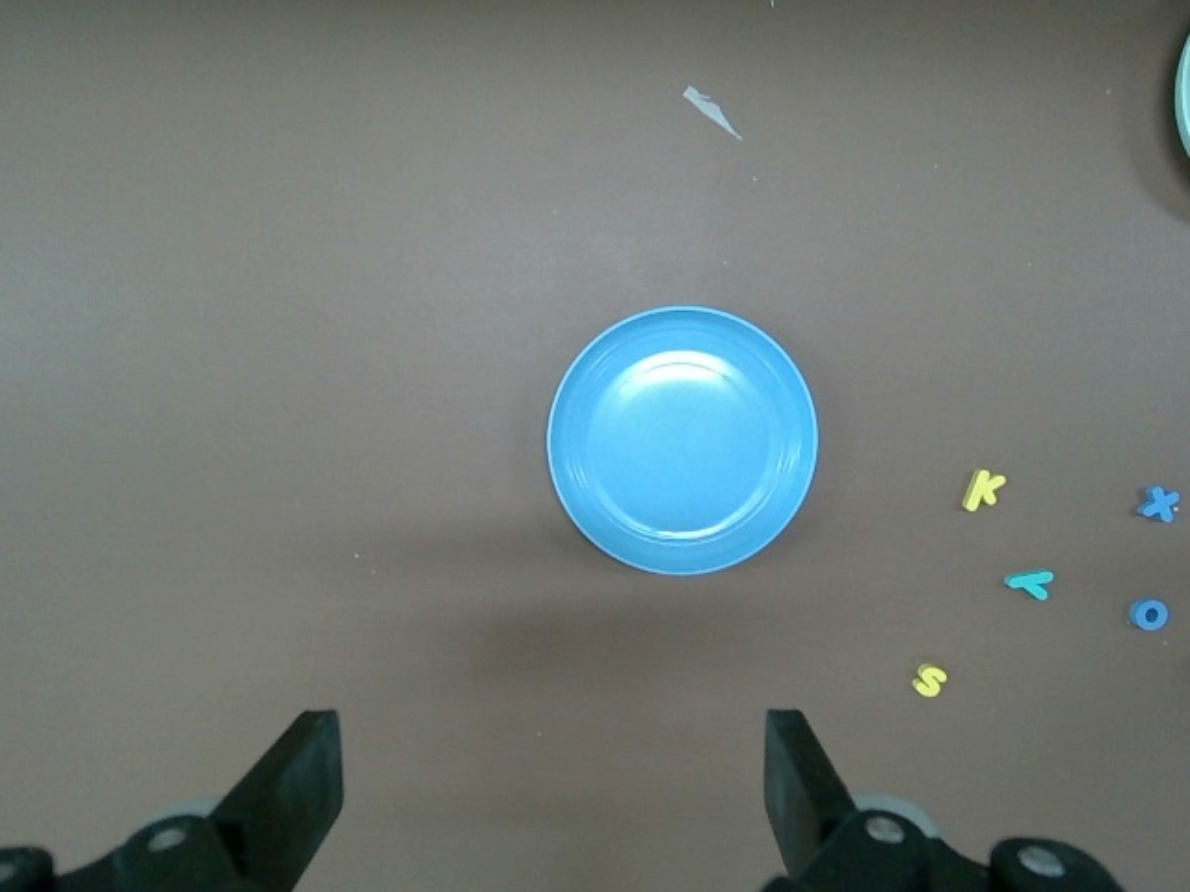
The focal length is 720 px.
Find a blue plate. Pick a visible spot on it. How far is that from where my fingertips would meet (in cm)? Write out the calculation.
Where the fingertips would meet: at (555, 726), depth ≈ 16.4 cm
Blue plate: at (683, 426), depth ≈ 54.6 cm
Forward = object depth - fingertip depth = 54.6 - 16.4 = 38.2 cm
Right of the fingertips ≈ 7.3 cm
Down from the fingertips ≈ -8.3 cm
Total distance = √(forward² + right² + down²) = √(38.2² + 7.3² + (-8.3)²) = 39.8 cm
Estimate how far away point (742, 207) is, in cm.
53.7
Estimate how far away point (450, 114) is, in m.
0.529
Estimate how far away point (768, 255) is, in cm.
54.1
